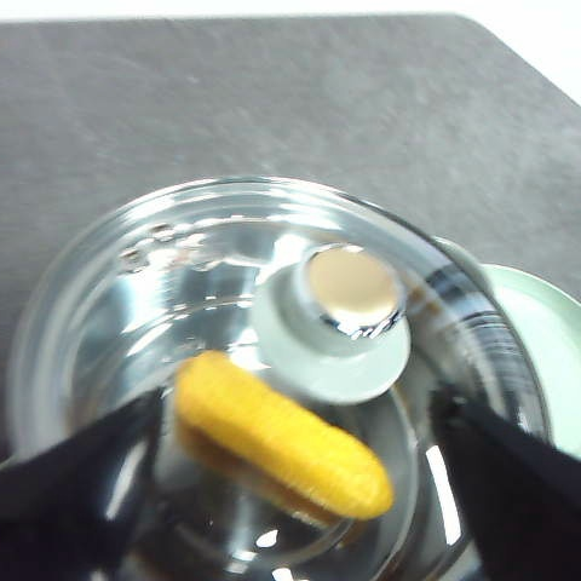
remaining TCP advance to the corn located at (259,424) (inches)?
About 5.0 inches.
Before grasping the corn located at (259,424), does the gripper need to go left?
Yes
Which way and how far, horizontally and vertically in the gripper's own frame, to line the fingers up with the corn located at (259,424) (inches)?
You'd move 0.8 inches left and 3.6 inches down.
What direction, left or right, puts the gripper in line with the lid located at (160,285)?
Left, no doubt.
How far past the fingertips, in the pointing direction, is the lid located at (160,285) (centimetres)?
Approx. 16.9 centimetres.
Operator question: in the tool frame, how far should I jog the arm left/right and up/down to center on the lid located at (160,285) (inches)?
It's 3.0 inches left and 1.2 inches down in the gripper's frame.
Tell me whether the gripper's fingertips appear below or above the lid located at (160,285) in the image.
In the image, the gripper's fingertips are below the lid located at (160,285).
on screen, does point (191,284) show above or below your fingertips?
Point (191,284) appears above the fingertips in the photo.
